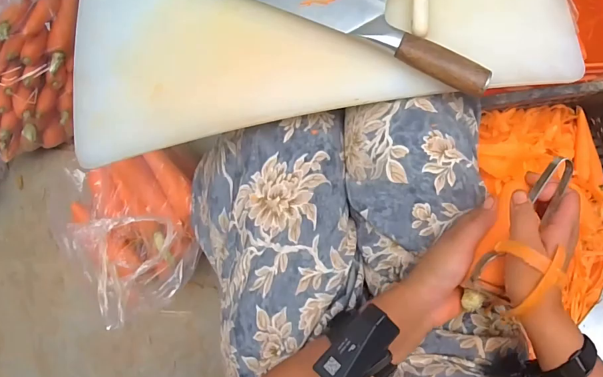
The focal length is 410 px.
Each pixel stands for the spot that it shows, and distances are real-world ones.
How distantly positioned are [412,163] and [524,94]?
293mm

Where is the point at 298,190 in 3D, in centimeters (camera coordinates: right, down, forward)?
(-0.3, 0.2, 40.2)

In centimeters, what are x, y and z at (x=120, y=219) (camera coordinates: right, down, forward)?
(-26.2, 3.6, 54.0)

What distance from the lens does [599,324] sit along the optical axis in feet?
1.708

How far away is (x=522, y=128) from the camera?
576 mm

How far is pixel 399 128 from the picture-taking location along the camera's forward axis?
39.0cm

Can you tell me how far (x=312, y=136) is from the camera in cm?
41.7

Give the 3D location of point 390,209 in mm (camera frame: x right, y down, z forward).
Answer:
(87, 20, 394)

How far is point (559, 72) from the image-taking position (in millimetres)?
360

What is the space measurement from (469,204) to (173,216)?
0.435m

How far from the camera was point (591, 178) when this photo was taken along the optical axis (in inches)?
23.22

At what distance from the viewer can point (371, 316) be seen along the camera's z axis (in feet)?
0.942

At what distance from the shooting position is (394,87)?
36.6 cm

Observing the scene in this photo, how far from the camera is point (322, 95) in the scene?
0.365 metres

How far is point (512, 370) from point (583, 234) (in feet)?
1.305

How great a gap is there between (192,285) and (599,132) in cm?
83.7

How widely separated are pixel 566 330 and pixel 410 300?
0.142m
